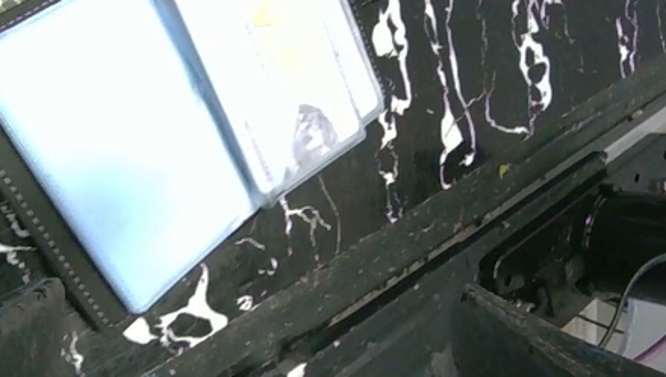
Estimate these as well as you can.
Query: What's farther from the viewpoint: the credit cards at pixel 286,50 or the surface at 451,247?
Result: surface at 451,247
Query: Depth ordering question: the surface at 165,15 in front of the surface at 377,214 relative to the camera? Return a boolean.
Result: True
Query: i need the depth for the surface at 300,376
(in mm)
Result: 281
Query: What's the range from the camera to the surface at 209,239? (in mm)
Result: 232
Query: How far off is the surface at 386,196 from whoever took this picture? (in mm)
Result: 301
